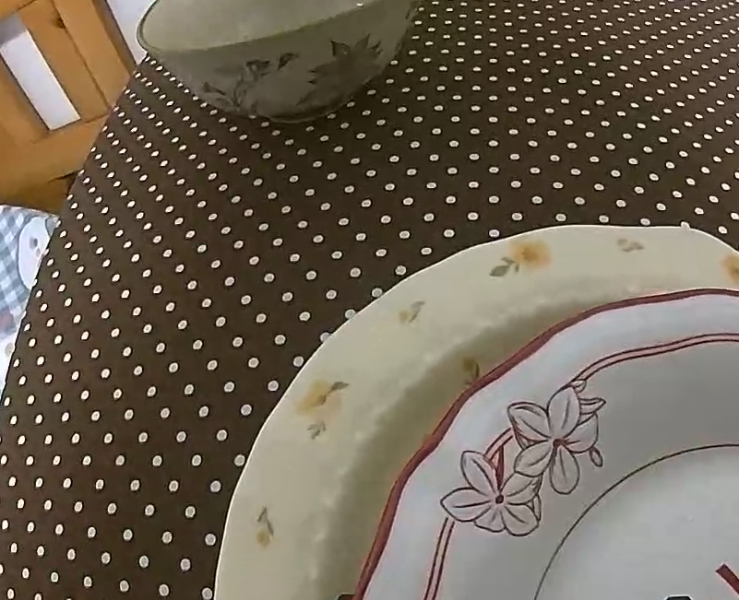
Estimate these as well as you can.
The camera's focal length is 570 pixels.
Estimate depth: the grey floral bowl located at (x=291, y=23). The camera is 18.1 cm from the grey floral bowl located at (x=291, y=23).
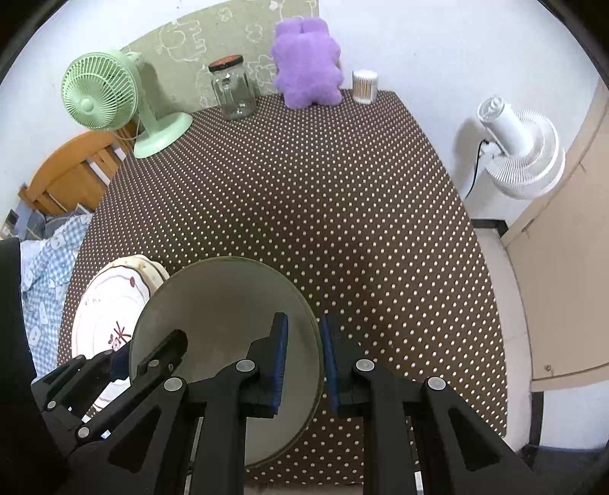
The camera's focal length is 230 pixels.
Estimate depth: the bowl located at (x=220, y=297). The camera is 14.5 cm from the bowl located at (x=220, y=297).
